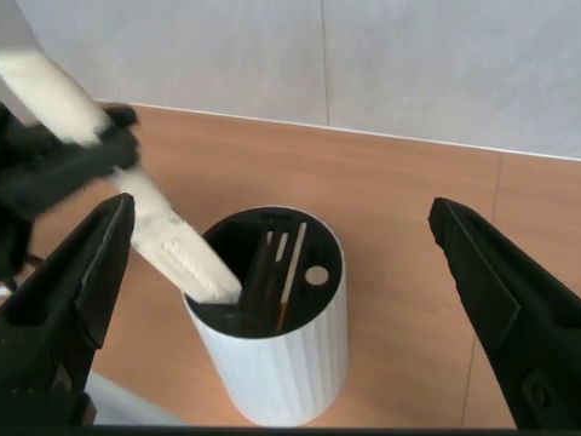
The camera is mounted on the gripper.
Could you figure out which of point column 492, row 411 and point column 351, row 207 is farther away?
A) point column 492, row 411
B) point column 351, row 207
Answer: B
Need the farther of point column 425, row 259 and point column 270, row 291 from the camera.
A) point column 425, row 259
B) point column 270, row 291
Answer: A
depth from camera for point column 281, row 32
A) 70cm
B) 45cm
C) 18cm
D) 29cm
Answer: A
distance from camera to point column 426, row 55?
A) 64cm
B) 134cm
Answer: A
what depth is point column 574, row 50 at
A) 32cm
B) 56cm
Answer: B
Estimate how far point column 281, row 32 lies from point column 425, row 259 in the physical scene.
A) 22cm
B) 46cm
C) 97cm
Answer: B
